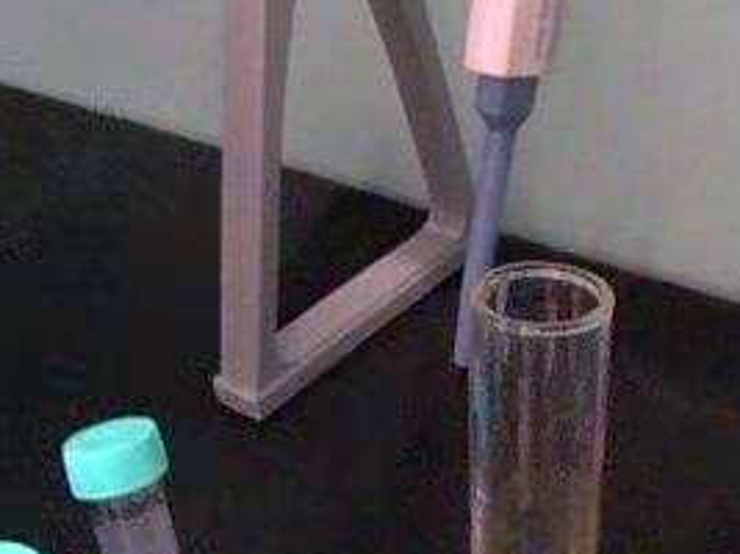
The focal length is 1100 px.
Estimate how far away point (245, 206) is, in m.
0.413
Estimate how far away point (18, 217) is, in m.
0.605
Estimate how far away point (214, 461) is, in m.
0.421
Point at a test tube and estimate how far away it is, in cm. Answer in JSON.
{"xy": [536, 408], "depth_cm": 12.3}
